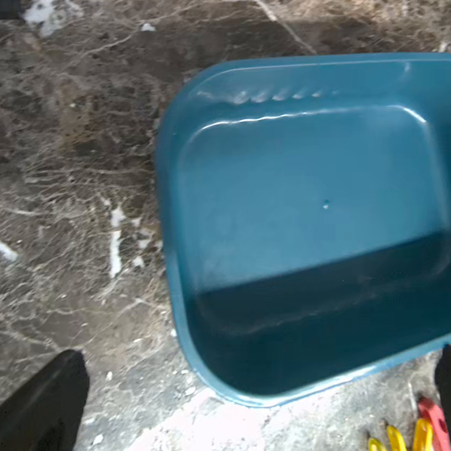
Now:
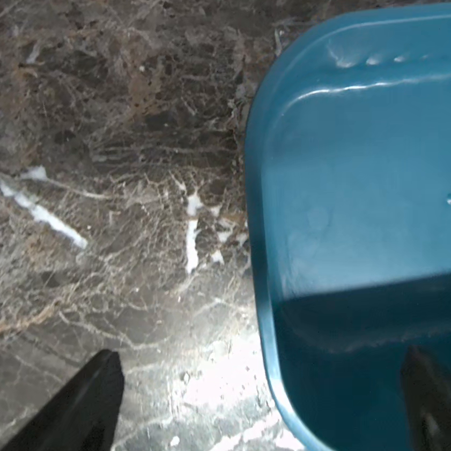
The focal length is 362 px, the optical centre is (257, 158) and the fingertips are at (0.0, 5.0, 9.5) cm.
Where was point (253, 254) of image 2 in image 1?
[169, 257]
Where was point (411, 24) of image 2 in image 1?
[283, 69]
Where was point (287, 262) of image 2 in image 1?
[199, 262]
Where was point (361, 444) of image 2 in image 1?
[270, 385]
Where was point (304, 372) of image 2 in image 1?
[218, 352]
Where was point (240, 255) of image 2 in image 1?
[158, 259]
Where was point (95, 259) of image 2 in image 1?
[24, 270]
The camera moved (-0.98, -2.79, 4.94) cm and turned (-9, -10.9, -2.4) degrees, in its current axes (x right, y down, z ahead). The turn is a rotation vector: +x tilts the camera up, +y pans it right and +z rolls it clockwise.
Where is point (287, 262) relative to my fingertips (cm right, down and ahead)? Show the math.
Same point in image 1: (199, 262)
Lens distortion: small
Without the rotation = (199, 262) rotated by (9, 10.9, 2.4) degrees = (266, 201)
Parallax in y = 201 - 262 = -61 px
Pixels from centre = 201 - 158 = 43 px
Depth = (focal length × move down - pixels from centre × move ahead) / parallax = (362 × (-2.79) - 43 × 4.94) / (-61) = (-1009.98 - 212.42) / (-61) = -1222.4 / (-61) = 20.0 cm
Right of the camera ≈ 1.7 cm
Down from the camera ≈ 5.4 cm
Offset = (right, down, depth) - fingertips = (1.7, 5.4, 20.0) - (0.0, 5.0, 9.5) = (1.7, 0.4, 10.5) cm
Would the fingertips close on that exact spot? no
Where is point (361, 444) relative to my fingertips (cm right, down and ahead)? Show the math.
Same point in image 1: (270, 385)
Lens distortion: small
Without the rotation = (270, 385) rotated by (9, 10.9, 2.4) degrees = (329, 318)
Parallax in y = 318 - 444 = -126 px
Pixels from centre = 318 - 158 = 160 px
Depth = (focal length × move down - pixels from centre × move ahead) / parallax = (362 × (-2.79) - 160 × 4.94) / (-126) = (-1009.98 - 790.4) / (-126) = -1800.38 / (-126) = 14.3 cm
Right of the camera ≈ 4.1 cm
Down from the camera ≈ 10.6 cm
Offset = (right, down, depth) - fingertips = (4.1, 10.6, 14.3) - (0.0, 5.0, 9.5) = (4.1, 5.6, 4.8) cm
Would the fingertips close on that exact spot? no
